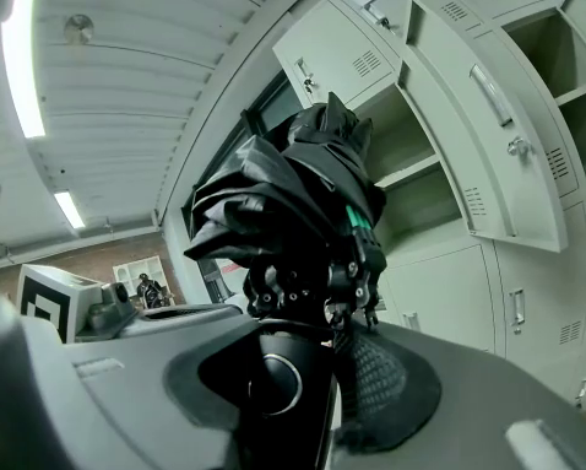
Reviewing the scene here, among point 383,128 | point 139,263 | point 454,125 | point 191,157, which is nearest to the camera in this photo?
point 454,125

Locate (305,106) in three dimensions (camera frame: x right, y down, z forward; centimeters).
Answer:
(3.7, -40.9, 51.1)

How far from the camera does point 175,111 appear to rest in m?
1.603

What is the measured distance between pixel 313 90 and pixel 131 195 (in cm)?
350.0

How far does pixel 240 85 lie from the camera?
1374 millimetres

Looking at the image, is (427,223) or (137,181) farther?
(137,181)

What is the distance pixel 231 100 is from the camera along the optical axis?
151.2 cm

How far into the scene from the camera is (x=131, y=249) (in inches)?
118.01

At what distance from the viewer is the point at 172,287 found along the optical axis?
330.5 cm

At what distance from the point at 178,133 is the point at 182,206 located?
1737 mm

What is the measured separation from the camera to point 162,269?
3.270m

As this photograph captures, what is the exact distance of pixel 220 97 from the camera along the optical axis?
1.488 metres

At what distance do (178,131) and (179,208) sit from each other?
1772mm

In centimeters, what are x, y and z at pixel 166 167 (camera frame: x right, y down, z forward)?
(-193.7, -99.3, 241.5)

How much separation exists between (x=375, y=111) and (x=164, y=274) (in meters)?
4.144

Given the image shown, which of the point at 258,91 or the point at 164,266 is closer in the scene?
the point at 258,91

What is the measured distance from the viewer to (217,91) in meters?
1.437

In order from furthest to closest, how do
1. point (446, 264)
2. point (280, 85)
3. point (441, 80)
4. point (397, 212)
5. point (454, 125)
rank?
point (280, 85), point (397, 212), point (446, 264), point (454, 125), point (441, 80)

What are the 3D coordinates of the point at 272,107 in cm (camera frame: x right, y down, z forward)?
(-21.7, -127.1, 161.3)

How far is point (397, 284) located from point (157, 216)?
4.246m

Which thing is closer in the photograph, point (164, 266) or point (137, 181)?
point (137, 181)

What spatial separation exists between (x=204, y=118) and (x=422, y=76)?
211.1 centimetres

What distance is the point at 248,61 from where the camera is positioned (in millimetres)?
1182
